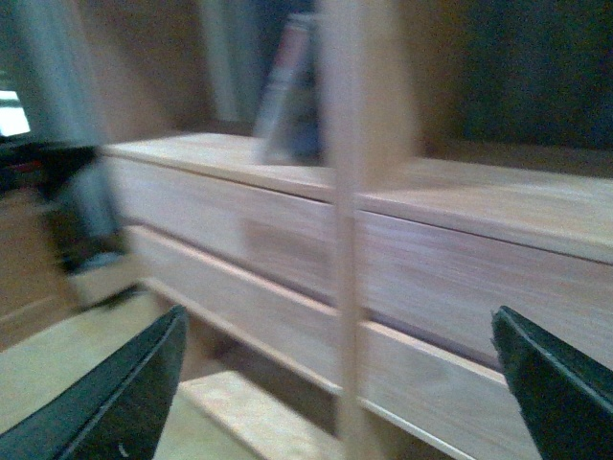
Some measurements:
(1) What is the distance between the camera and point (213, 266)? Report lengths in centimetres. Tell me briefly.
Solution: Looks like 55.6 cm.
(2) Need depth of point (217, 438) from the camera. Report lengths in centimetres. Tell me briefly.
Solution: Maybe 81.8 cm.
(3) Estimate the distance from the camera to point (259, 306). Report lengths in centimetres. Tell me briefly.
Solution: 53.6 cm or so.
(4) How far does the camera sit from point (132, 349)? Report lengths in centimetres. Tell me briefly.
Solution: 8.0 cm or so.
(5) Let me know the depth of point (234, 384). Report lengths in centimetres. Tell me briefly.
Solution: 85.2 cm from the camera.
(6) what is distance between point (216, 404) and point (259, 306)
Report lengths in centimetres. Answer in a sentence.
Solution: My estimate is 41.0 cm.
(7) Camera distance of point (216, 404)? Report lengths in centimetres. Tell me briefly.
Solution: Looks like 81.9 cm.
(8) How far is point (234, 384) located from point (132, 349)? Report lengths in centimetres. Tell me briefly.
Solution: About 84.2 cm, straight-line.
